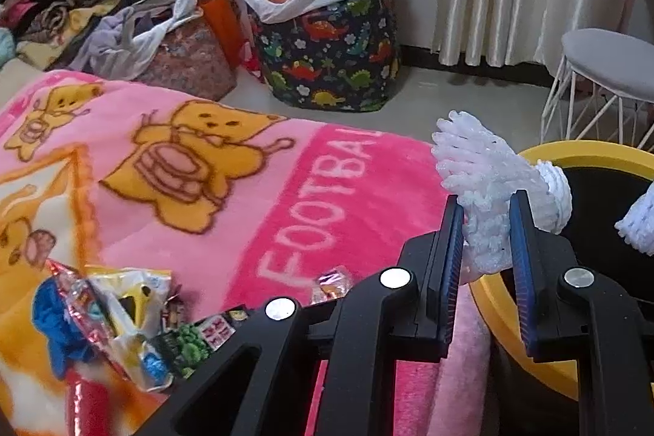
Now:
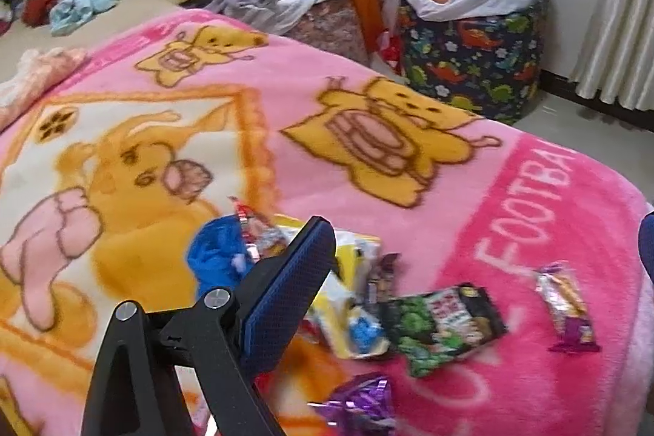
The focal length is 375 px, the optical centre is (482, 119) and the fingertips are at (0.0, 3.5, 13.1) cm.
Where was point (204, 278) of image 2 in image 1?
[49, 335]
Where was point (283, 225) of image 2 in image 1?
[93, 274]
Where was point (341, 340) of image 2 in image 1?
[137, 375]
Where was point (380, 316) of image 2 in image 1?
[160, 350]
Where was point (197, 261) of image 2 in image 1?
[40, 322]
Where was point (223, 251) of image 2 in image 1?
[55, 309]
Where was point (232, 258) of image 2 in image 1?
[62, 313]
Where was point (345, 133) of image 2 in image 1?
[148, 169]
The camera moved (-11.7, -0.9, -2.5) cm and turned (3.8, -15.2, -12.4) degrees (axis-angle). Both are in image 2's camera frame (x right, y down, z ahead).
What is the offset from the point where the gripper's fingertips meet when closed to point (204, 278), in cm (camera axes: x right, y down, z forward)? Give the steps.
Match in image 1: (49, 335)
Lens distortion: too large to triangulate
Estimated depth ≈ 16.6 cm
Right of the camera ≈ -17.0 cm
Down from the camera ≈ 9.8 cm
From the fingertips = (right, down, depth) - fingertips = (-17.0, 9.8, 16.6) - (0.0, 3.5, 13.1) = (-17.0, 6.3, 3.5) cm
Between the fingers? no
